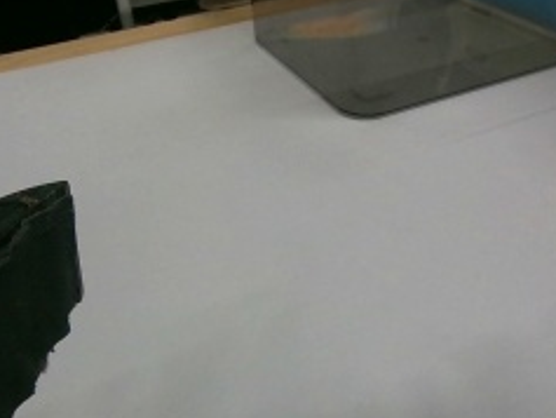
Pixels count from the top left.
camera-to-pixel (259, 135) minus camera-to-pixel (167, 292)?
~87 mm

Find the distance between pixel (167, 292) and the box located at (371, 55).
~167 mm

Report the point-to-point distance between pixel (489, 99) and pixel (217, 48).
~206 mm

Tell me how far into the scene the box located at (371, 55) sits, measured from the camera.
~275 mm

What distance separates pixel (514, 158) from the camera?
~264 mm

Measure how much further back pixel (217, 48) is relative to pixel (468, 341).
~214 mm

